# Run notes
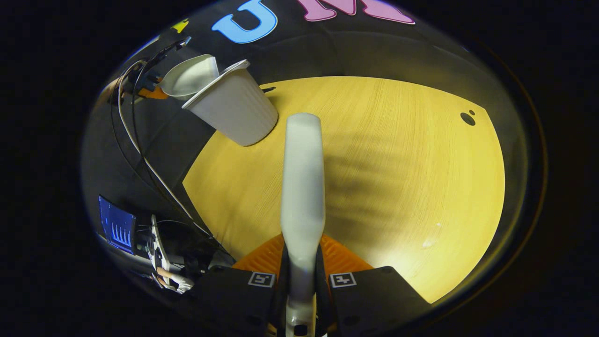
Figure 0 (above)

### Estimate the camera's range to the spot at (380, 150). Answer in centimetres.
That's 24.1 cm.

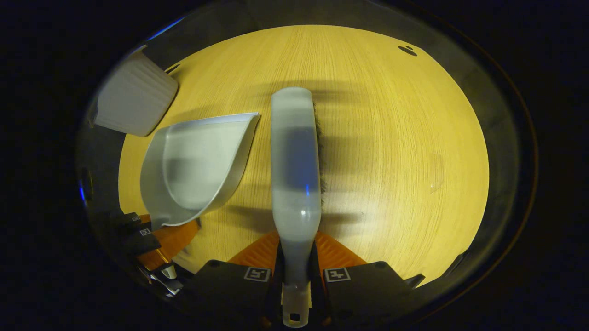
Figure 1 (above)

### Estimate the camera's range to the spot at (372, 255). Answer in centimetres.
The depth is 11.8 cm.

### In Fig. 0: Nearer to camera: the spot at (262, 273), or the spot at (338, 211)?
The spot at (262, 273) is the nearer one.

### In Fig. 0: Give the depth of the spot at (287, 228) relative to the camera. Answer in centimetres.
The depth is 9.6 cm.

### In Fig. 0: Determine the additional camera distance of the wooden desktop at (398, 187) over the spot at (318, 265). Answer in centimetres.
My estimate is 12.2 cm.

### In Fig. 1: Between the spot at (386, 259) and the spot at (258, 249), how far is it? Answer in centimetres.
~14.3 cm

